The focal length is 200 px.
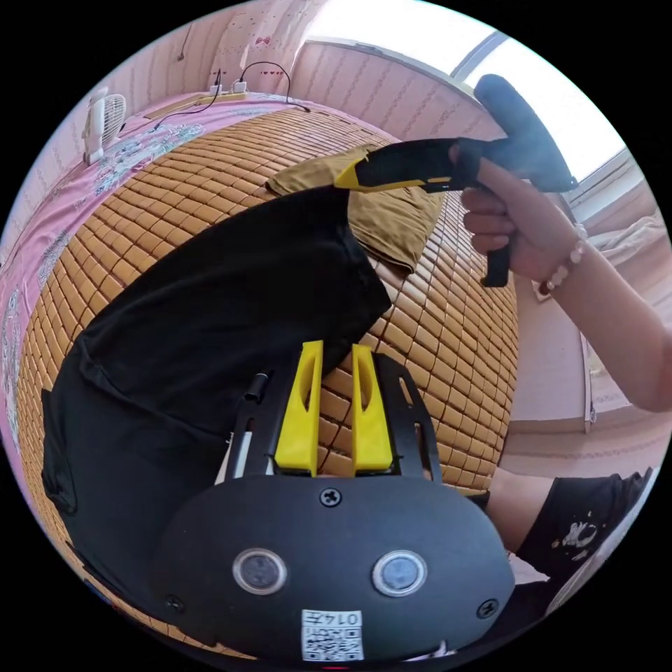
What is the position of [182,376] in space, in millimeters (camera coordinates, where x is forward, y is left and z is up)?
(147, 144, -30)

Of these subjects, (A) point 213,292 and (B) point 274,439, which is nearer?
(B) point 274,439

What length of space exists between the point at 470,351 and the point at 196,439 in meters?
0.377

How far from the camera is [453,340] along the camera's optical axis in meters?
0.268

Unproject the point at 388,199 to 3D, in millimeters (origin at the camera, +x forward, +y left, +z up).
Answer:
(284, -87, 250)

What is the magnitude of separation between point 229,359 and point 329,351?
99mm

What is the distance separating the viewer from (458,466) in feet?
0.731

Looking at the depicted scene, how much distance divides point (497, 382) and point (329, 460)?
1.088ft

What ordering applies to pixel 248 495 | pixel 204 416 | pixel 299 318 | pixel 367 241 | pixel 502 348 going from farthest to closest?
pixel 502 348
pixel 367 241
pixel 299 318
pixel 204 416
pixel 248 495

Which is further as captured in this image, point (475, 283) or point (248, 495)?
point (475, 283)

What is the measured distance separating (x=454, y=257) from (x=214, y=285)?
0.398 m

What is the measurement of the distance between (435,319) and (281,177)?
319 millimetres

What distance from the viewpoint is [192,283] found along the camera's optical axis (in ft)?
0.530

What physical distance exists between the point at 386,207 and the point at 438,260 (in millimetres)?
126

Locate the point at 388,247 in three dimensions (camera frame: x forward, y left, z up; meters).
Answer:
(0.256, -0.070, 0.136)

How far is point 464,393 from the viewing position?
25.4cm

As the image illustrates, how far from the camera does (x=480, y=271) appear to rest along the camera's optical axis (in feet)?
1.157

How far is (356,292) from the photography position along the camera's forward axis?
22.1 cm

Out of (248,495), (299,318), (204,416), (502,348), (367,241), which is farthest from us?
(502,348)

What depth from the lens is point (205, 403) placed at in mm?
151

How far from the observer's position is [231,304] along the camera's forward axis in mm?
180

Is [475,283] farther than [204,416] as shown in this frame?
Yes

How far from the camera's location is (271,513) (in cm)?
4.0
